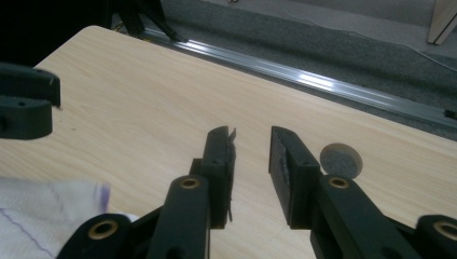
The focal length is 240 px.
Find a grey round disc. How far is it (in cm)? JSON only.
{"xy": [341, 161], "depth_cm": 29.3}
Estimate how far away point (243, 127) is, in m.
0.323
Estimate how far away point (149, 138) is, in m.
0.330
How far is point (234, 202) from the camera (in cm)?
27.3
